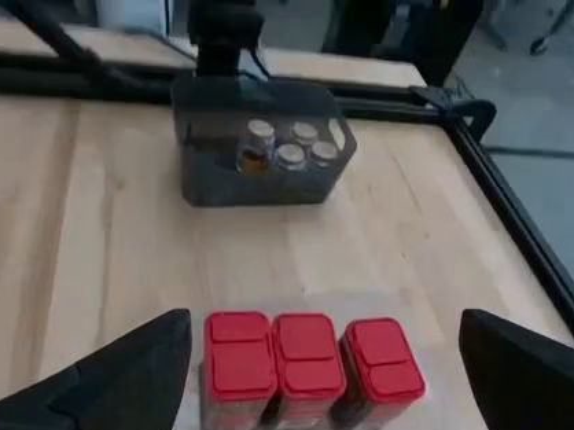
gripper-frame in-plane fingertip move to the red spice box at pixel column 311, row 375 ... right 11 millimeters, then down 133 millimeters
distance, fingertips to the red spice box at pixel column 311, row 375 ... 208 millimeters
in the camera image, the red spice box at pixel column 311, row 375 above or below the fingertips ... below
